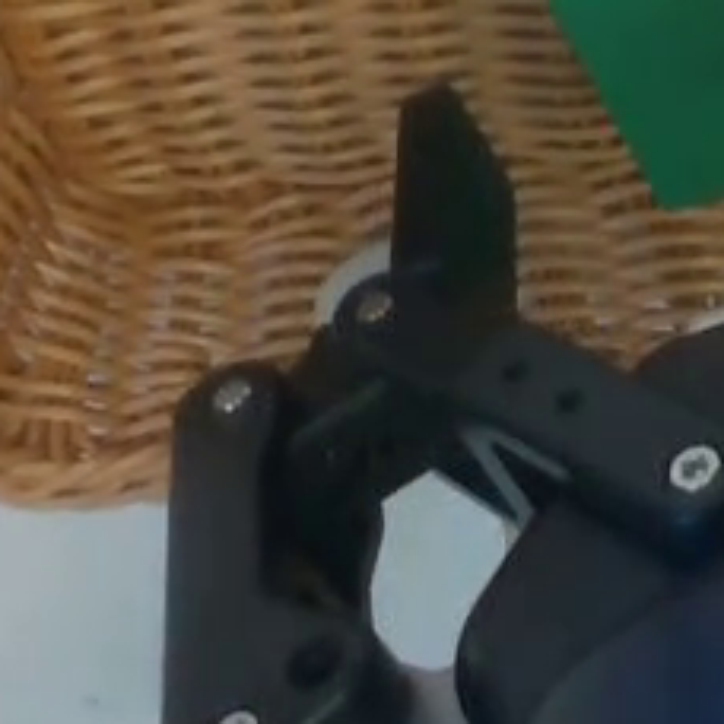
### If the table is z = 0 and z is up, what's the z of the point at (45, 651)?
0 mm

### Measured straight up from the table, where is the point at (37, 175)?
19 mm

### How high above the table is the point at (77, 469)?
65 mm

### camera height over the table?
314 mm

